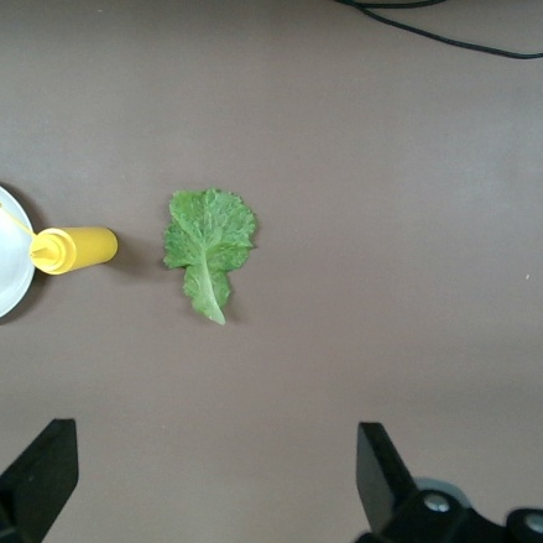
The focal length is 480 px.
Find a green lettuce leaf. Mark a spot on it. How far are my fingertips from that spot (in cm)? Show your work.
Where the fingertips would meet: at (221, 433), depth ≈ 16.4 cm
Green lettuce leaf: at (209, 231), depth ≈ 60.1 cm
Ahead = object depth − fingertip depth = 60.1 − 16.4 = 43.7 cm
Right of the fingertips ≈ -4.4 cm
Down from the fingertips ≈ -9.4 cm
Distance = √(ahead² + right² + down²) = √(43.7² + (-4.4)² + (-9.4)²) = 44.9 cm
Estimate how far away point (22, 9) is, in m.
0.61
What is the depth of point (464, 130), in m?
0.59
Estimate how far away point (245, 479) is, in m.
0.64
